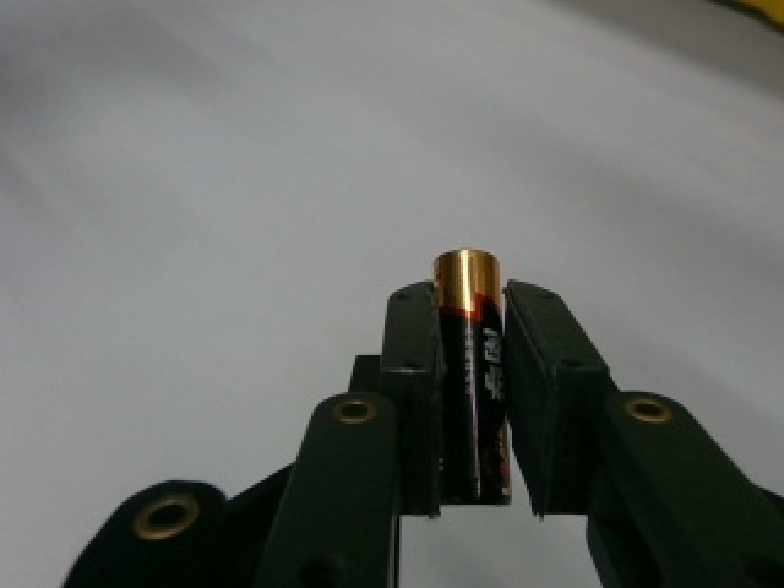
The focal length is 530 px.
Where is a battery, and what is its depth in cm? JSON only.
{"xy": [466, 287], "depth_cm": 10.0}
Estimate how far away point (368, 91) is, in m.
0.243
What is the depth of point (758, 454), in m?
0.147
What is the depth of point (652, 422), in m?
0.069
